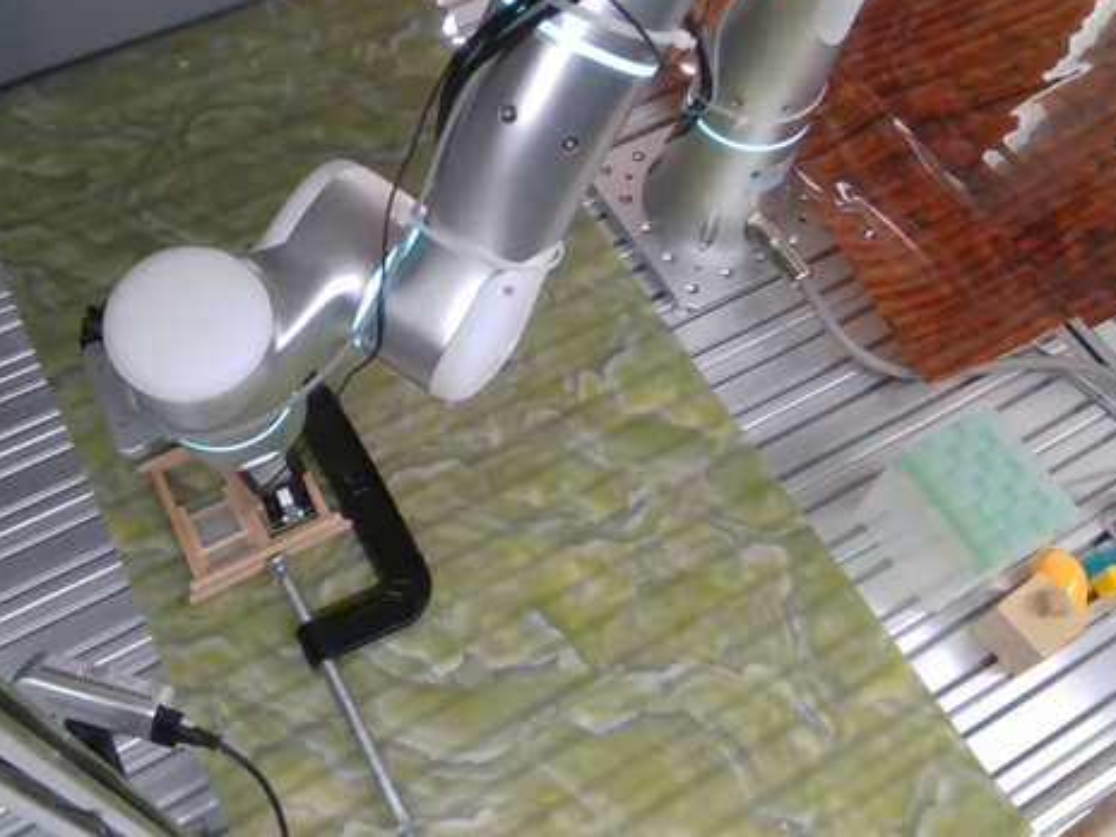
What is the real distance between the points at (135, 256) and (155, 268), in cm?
1.4
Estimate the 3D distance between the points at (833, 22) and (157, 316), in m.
0.647
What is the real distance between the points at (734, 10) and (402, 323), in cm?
52.3
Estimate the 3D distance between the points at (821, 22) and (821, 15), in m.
0.010
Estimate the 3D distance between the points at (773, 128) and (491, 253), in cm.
52.8
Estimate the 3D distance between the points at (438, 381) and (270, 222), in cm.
13.9
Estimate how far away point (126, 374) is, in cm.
60.0
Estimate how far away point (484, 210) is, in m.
0.631
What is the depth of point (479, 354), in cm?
66.7
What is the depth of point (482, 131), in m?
0.612
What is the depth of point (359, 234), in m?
0.669
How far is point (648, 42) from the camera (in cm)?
58.6
